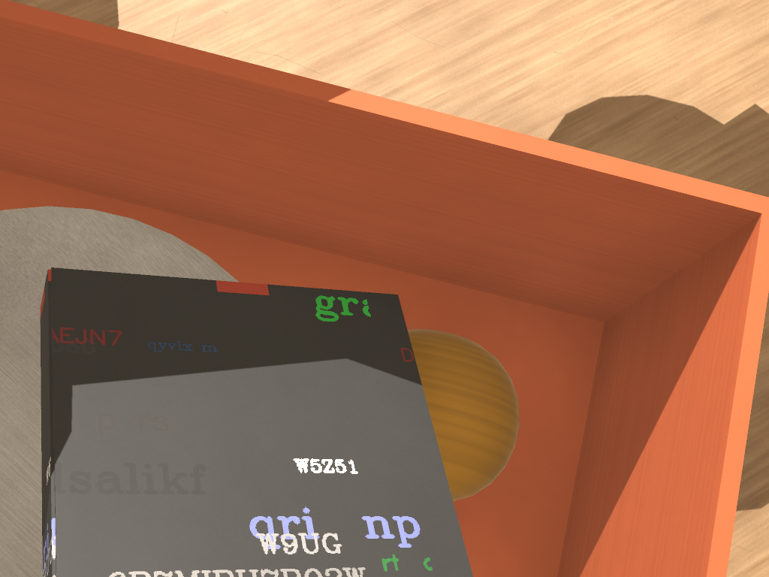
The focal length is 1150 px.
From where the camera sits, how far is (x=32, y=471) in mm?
411

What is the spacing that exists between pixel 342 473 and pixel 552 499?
156mm

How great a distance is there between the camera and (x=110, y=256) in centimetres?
44.0

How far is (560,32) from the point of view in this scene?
21.75 inches

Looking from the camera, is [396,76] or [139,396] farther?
[396,76]

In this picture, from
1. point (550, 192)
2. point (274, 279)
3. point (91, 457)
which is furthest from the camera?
point (274, 279)

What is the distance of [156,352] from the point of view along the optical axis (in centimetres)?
37.9

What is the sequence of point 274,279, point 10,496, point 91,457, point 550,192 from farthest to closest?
point 274,279 > point 10,496 > point 550,192 > point 91,457

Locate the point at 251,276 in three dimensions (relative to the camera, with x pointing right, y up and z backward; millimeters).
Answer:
(-59, 5, -506)

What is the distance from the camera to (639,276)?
0.44 meters

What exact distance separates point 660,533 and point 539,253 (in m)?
0.12

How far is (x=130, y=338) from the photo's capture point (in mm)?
379

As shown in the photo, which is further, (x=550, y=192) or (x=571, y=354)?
(x=571, y=354)

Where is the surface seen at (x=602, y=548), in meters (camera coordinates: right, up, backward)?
(0.082, -0.098, -0.435)

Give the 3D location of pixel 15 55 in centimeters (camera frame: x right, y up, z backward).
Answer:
(-11.9, 7.5, -37.2)

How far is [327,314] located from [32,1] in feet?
0.75

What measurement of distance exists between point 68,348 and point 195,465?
5.7 cm

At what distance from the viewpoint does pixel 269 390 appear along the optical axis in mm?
385

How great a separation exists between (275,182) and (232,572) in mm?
158

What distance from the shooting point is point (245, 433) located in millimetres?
370

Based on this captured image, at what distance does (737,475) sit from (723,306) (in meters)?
0.06

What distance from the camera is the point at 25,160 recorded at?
1.580ft

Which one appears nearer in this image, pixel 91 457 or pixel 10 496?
pixel 91 457
